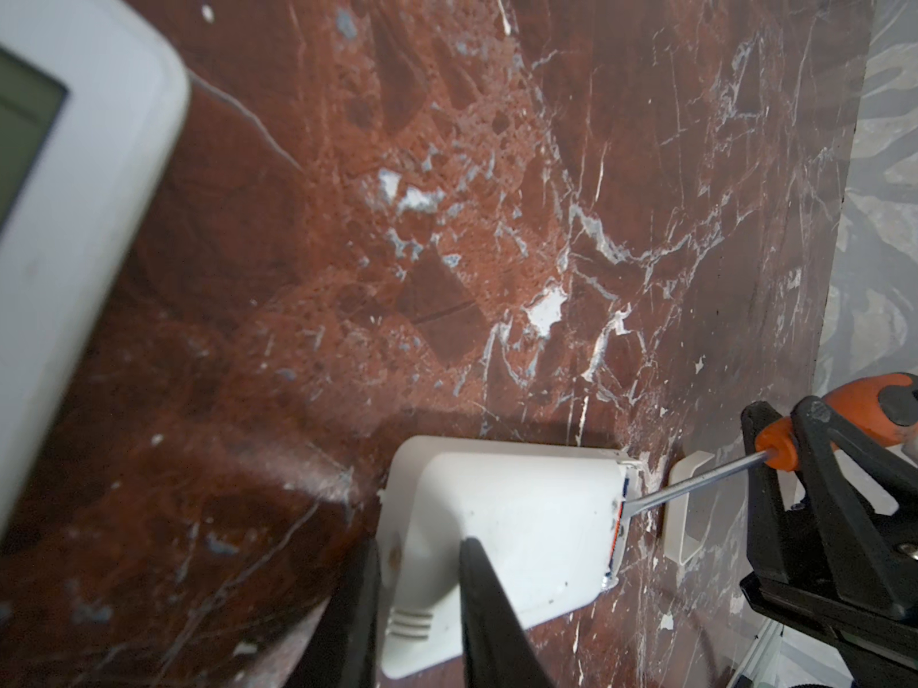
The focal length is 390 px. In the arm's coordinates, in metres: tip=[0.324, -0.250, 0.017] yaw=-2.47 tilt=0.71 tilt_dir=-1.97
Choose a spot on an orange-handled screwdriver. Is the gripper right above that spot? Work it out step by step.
Orange-handled screwdriver: at (854, 410)
Spot straight below the gripper: (417, 565)
Offset right in the picture: about 0.229 m
Offset up in the picture: about 0.004 m
Picture right, in the arm's axes = (cos(yaw), sin(yaw)) = (cos(-2.47), sin(-2.47)) = (-0.783, -0.622)
Picture up, in the arm's axes = (-sin(yaw), cos(yaw)) = (0.622, -0.783)
Move = offset right * picture right + offset up * picture up = 0.229 * (-0.783, -0.622) + 0.004 * (0.622, -0.783) = (-0.177, -0.146) m
Goal = tip + move = (0.324, -0.250) + (-0.177, -0.146) = (0.147, -0.396) m
Length of the move = sqrt((-0.177)^2 + (-0.146)^2) = 0.229 m
Lined up (within 0.02 m)? 0.229 >= 0.02, so no
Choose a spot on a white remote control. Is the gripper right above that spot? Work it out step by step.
White remote control: at (503, 523)
Spot straight below the gripper: (417, 565)
Offset right in the picture: about 0.026 m
Offset up in the picture: about 0.004 m
Picture right, in the arm's axes = (cos(yaw), sin(yaw)) = (cos(-2.47), sin(-2.47)) = (-0.783, -0.622)
Picture up, in the arm's axes = (-sin(yaw), cos(yaw)) = (0.622, -0.783)
Move = offset right * picture right + offset up * picture up = 0.026 * (-0.783, -0.622) + 0.004 * (0.622, -0.783) = (-0.018, -0.019) m
Goal = tip + move = (0.324, -0.250) + (-0.018, -0.019) = (0.306, -0.269) m
Length of the move = sqrt((-0.018)^2 + (-0.019)^2) = 0.026 m
Lined up (within 0.02 m)? 0.026 >= 0.02, so no
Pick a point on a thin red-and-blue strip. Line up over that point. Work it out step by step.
Thin red-and-blue strip: at (617, 531)
Spot straight below the gripper: (417, 565)
Offset right in the picture: about 0.090 m
Offset up in the picture: about -0.025 m, ignoring height (the point only appears above the landing spot because of the viewpoint)
Picture right, in the arm's axes = (cos(yaw), sin(yaw)) = (cos(-2.47), sin(-2.47)) = (-0.783, -0.622)
Picture up, in the arm's axes = (-sin(yaw), cos(yaw)) = (0.622, -0.783)
Move = offset right * picture right + offset up * picture up = 0.090 * (-0.783, -0.622) + (-0.025) * (0.622, -0.783) = (-0.086, -0.036) m
Goal = tip + move = (0.324, -0.250) + (-0.086, -0.036) = (0.238, -0.286) m
Length of the move = sqrt((-0.086)^2 + (-0.036)^2) = 0.093 m
Lined up before moving (within 0.02 m)? 0.093 >= 0.02, so no
